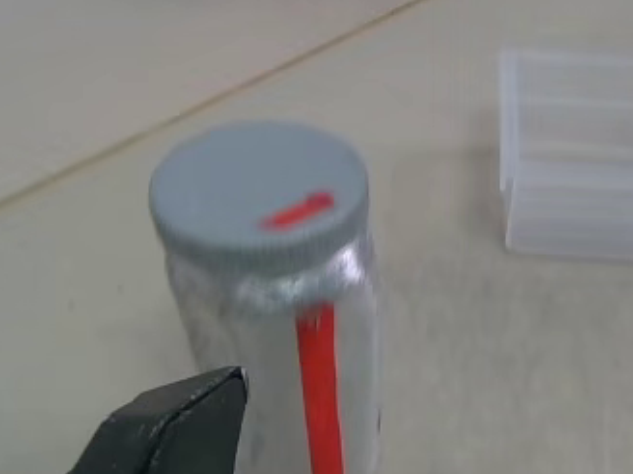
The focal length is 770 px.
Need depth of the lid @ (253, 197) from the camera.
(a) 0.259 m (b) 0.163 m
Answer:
(b) 0.163 m
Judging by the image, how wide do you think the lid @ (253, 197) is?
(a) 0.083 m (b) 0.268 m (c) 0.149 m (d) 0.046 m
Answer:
(d) 0.046 m
